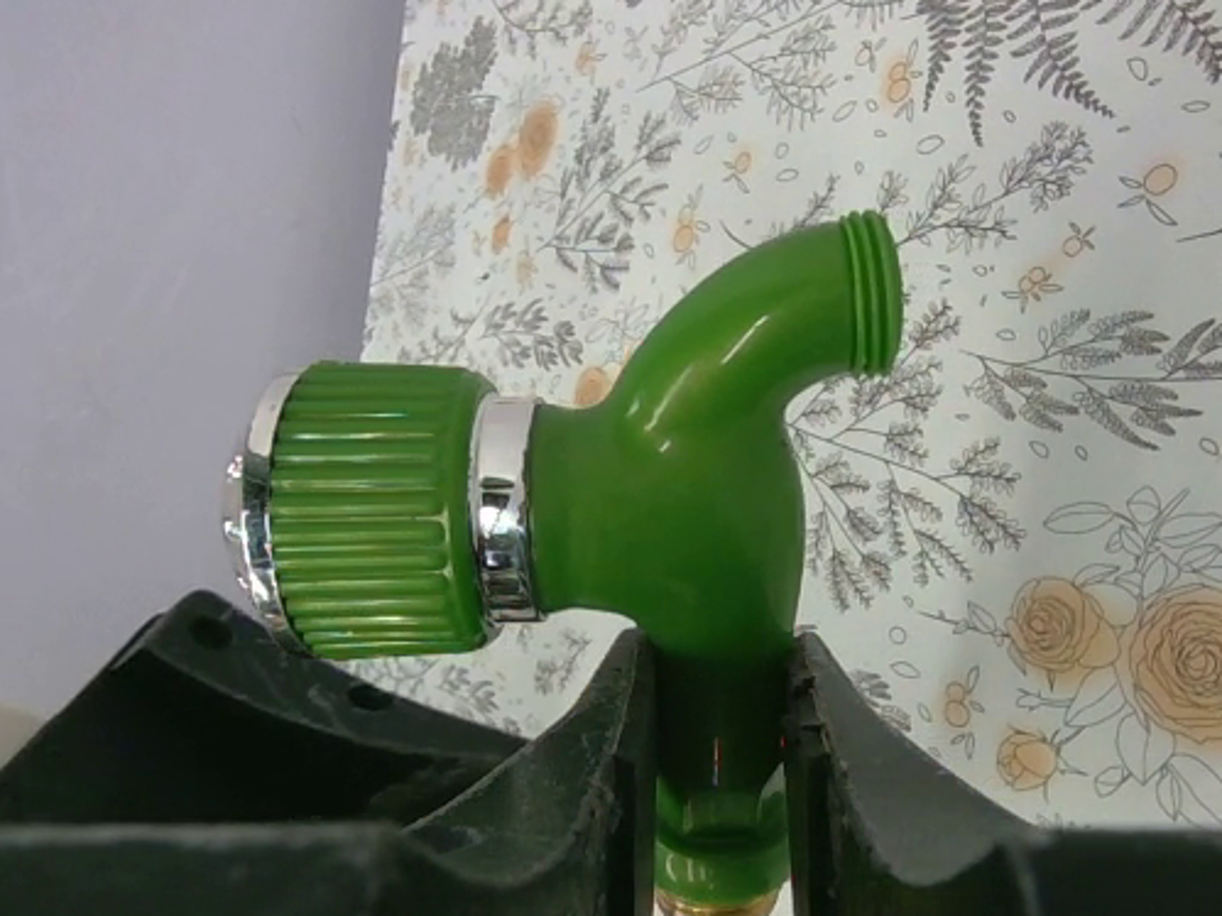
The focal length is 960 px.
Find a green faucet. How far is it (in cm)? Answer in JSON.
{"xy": [412, 510], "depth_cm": 11.2}
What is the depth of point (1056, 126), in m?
0.276
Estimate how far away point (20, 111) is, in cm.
58.3
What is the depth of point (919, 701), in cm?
30.1
